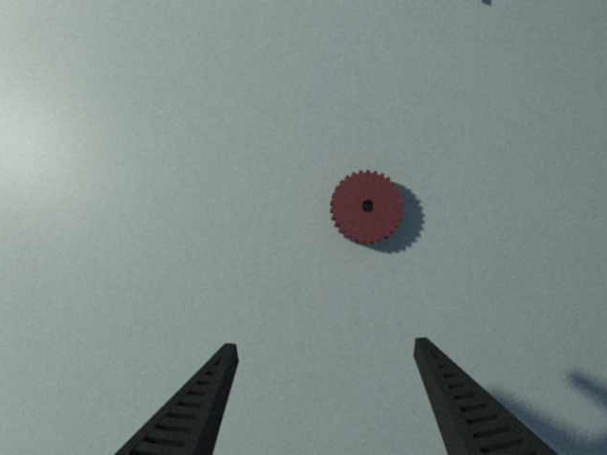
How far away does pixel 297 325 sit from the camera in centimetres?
22.7

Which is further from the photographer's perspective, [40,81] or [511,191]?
[40,81]

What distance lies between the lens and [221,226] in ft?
0.77

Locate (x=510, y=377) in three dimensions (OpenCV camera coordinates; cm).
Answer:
(14.9, 10.9, 21.8)

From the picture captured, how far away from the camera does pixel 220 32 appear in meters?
0.25

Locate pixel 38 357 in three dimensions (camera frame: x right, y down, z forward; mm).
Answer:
(-216, 105, 228)

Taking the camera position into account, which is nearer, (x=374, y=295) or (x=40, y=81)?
(x=374, y=295)

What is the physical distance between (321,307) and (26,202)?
0.25 m

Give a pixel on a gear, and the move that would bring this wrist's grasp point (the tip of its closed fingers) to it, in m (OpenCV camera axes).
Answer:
(372, 195), offset (0.035, -0.063, 0.100)

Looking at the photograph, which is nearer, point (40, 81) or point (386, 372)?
point (386, 372)

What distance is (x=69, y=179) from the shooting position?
243mm

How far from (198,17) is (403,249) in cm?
24.0

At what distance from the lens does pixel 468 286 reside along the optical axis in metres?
0.23

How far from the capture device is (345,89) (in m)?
0.24

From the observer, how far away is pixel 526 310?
0.22 meters

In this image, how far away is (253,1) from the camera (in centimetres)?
25.5

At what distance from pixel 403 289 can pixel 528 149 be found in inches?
5.75

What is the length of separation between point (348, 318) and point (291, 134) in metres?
0.13
